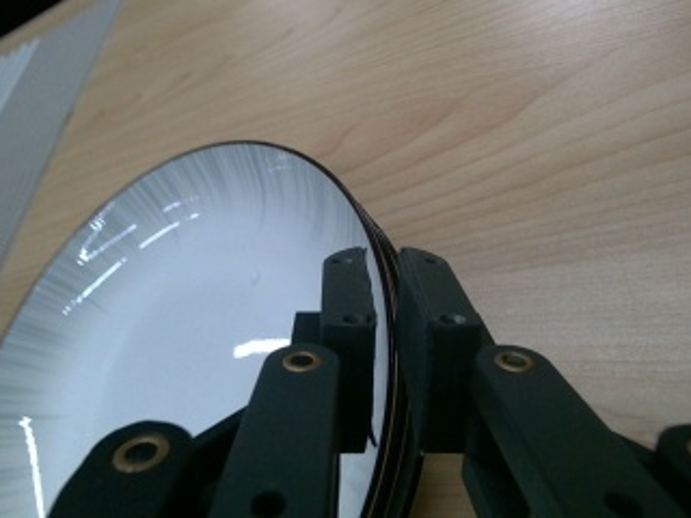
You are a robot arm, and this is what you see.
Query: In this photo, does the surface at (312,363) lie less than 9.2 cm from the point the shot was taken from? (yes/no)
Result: Yes.
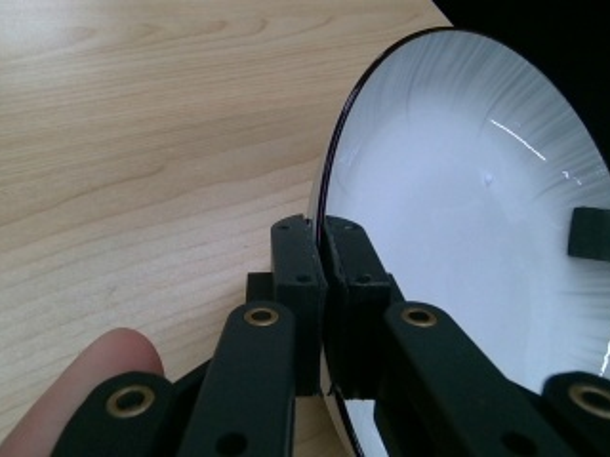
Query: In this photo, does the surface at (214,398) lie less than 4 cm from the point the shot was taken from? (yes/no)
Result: No.
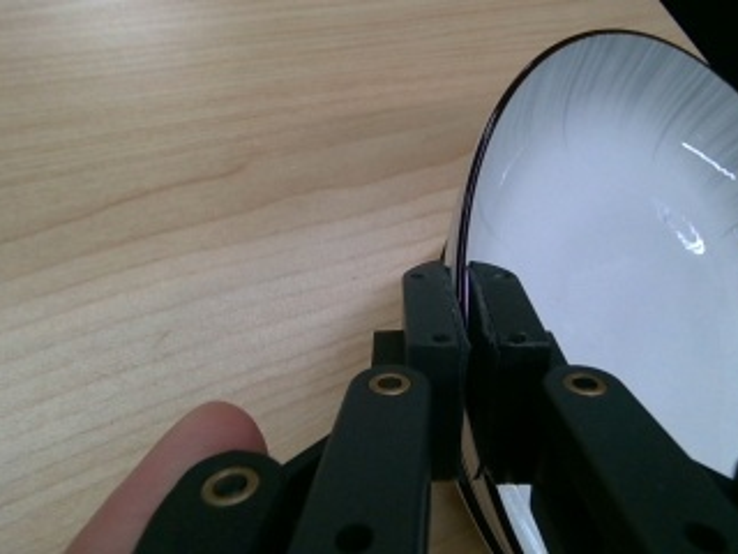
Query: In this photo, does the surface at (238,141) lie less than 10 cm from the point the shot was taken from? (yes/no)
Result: No.
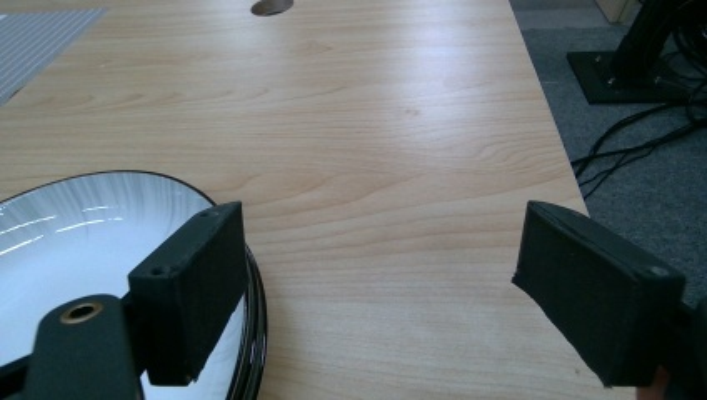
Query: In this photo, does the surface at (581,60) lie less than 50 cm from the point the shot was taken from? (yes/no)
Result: No.
